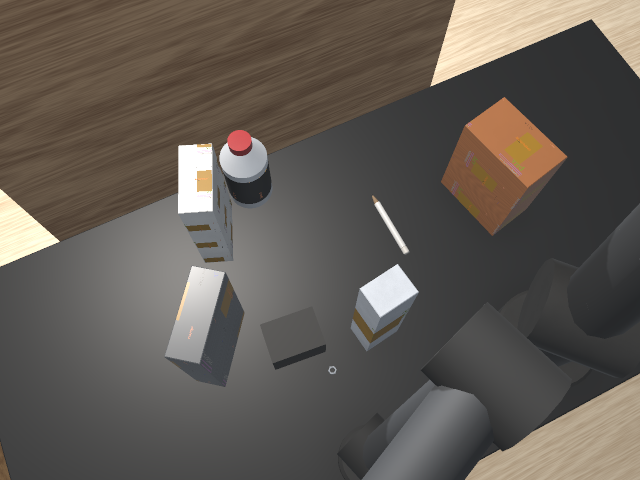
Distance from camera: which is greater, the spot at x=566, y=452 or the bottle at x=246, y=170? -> the spot at x=566, y=452
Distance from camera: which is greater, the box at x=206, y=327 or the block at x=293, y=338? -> the block
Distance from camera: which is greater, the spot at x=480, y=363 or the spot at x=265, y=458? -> the spot at x=265, y=458
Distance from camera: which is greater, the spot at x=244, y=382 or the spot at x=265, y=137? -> the spot at x=265, y=137
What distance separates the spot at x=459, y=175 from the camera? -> 809 mm
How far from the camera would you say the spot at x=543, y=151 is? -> 710 mm
